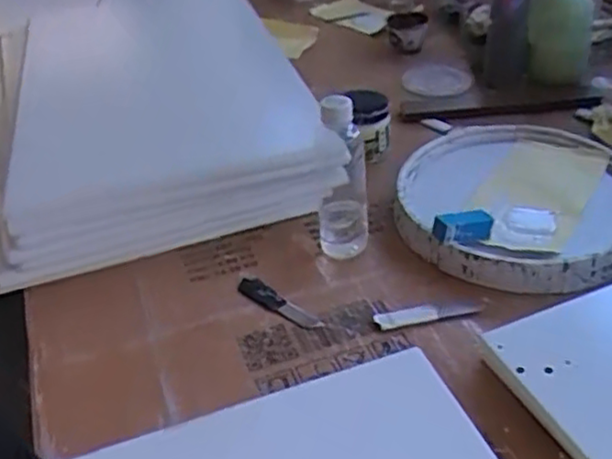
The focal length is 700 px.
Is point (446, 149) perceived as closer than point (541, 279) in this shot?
No

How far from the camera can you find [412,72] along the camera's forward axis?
1068 mm

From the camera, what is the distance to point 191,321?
726 mm

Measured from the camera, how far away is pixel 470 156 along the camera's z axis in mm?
867

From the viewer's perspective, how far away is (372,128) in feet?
2.841

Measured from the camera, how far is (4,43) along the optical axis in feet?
3.742

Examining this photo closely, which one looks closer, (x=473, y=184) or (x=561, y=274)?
(x=561, y=274)

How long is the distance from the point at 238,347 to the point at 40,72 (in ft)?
4.200

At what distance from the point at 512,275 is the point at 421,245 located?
0.343 ft

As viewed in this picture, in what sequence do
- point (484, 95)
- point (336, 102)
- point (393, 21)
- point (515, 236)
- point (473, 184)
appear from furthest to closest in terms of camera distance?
point (393, 21), point (484, 95), point (473, 184), point (515, 236), point (336, 102)

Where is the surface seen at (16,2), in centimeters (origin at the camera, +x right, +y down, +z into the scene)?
(-62.7, -49.4, 155.0)

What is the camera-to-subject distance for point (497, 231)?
2.492 ft

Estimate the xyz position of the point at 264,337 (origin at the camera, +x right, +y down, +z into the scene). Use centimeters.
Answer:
(-4.1, 10.7, 69.5)

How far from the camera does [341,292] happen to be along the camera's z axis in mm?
734

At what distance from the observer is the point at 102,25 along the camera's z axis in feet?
5.348

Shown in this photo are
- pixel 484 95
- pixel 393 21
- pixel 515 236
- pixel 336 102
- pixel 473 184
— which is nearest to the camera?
pixel 336 102

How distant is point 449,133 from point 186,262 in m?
0.375

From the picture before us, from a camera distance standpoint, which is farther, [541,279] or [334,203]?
[334,203]

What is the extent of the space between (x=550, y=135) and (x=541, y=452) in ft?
1.377

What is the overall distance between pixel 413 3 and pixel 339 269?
0.655 m

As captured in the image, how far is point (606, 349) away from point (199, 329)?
41.2cm

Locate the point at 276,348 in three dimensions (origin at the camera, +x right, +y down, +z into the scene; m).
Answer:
(-0.028, 0.116, 0.681)

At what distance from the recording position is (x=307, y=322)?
0.700 meters
